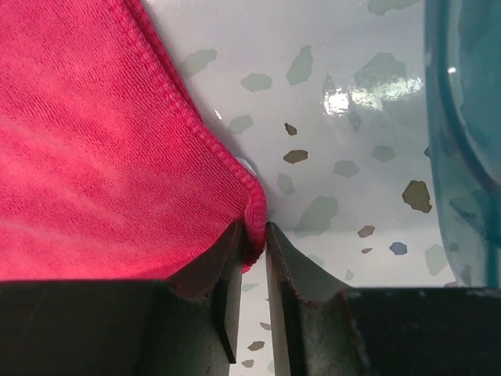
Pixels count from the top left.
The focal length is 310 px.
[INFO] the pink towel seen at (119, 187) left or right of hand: left
